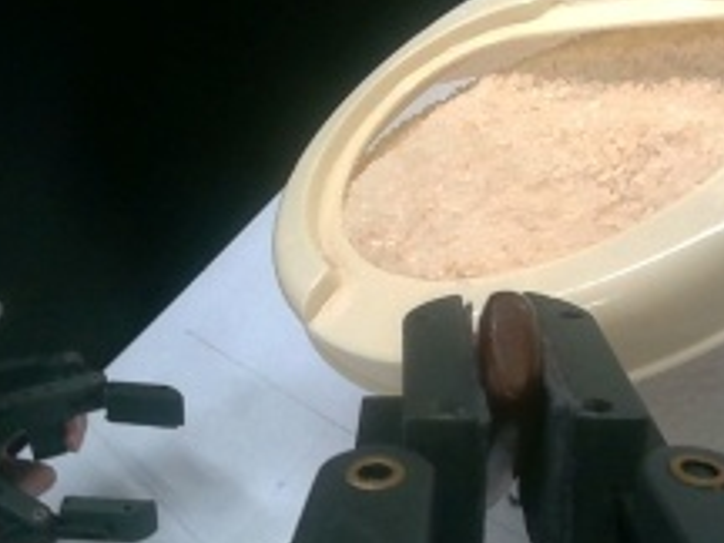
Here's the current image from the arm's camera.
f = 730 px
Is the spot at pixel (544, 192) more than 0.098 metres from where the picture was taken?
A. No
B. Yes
B
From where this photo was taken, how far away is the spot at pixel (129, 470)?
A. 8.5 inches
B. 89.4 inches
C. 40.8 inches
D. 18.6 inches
D
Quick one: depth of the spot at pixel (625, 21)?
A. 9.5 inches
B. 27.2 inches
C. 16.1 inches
A
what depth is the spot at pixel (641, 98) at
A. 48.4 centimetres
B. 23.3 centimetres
B
